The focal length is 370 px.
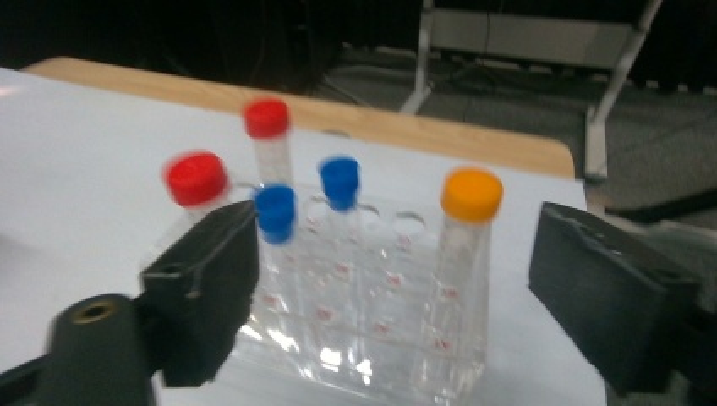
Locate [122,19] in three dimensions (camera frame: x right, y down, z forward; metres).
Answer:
(-0.889, -0.692, 1.378)

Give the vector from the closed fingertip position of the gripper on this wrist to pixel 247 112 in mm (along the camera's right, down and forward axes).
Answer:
(-58, -47, 52)

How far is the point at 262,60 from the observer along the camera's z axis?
5.041ft

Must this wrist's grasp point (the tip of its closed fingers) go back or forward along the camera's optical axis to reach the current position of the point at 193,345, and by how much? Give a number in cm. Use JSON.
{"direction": "back", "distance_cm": 4.6}

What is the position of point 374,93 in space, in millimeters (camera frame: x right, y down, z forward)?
(82, -531, 1801)

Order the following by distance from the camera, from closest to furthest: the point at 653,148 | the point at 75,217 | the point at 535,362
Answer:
the point at 535,362 → the point at 75,217 → the point at 653,148

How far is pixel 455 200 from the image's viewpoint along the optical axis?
0.422ft

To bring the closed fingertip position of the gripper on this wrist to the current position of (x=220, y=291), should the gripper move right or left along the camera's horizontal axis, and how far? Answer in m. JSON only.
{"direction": "left", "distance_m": 0.036}

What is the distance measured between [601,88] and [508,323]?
199.5 cm

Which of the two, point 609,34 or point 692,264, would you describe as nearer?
point 692,264

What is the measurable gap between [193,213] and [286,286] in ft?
0.172

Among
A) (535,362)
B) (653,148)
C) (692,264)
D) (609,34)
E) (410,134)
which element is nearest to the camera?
(535,362)

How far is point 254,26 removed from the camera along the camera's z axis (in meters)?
1.434

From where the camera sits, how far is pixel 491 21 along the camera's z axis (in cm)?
145.2

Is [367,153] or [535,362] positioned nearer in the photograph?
[535,362]

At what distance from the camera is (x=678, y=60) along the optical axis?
1638mm

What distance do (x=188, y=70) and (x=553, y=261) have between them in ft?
5.696

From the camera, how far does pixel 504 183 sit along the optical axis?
0.318m

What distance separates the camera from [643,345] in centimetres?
6.4

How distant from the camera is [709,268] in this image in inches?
40.01

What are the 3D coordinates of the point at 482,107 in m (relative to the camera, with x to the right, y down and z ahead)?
(0.569, -0.433, 1.672)

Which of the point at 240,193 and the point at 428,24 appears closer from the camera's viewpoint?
the point at 240,193

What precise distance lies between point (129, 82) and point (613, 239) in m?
0.637

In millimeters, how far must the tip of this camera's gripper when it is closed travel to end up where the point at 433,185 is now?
216

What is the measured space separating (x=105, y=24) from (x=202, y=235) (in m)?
1.728

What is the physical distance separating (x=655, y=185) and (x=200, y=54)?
5.808ft

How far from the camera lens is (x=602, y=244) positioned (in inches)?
2.89
